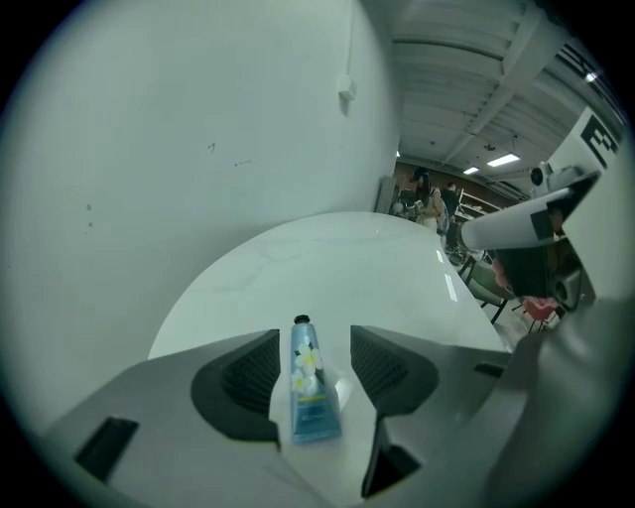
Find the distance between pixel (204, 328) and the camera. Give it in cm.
14.1 cm.
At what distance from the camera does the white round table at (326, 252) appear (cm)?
33.6 cm.
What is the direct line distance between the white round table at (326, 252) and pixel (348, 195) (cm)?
65.0 cm.
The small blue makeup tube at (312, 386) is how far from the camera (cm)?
9.9 cm.
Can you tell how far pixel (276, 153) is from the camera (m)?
0.355 m.
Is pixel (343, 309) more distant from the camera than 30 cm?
No.
